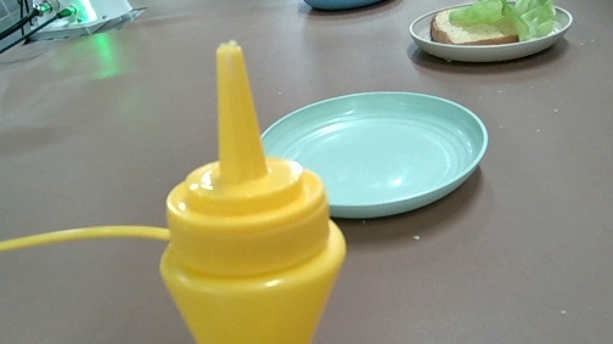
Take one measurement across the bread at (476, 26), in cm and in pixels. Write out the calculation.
True size ≈ 10.1 cm
Edge pixels: (431, 26), (511, 26)
Size in the image = 511 − 431 = 80 px
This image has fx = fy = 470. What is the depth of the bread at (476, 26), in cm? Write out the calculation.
Depth = focal length × true size / size in the image = 470 × 10.1 / 80 = 59.3 cm
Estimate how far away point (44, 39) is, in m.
1.000
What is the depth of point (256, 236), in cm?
9.3
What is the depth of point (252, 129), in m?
0.095
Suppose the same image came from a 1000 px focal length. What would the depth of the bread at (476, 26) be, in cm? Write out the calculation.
Depth = focal length × true size / size in the image = 1000 × 10.1 / 80 = 126.2 cm
